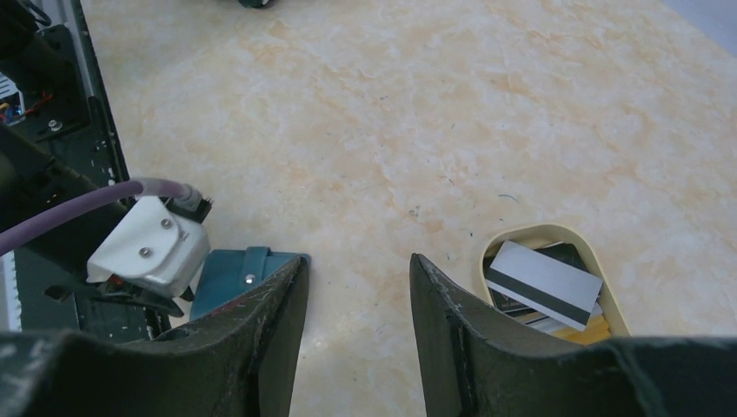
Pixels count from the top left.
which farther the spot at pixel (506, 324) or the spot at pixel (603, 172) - the spot at pixel (603, 172)
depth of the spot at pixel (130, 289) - 236 mm
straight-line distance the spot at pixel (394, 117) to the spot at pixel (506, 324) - 384 mm
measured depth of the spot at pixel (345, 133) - 439 mm
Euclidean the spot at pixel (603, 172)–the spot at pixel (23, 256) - 625 mm
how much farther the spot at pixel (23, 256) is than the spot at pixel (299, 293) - 271 mm
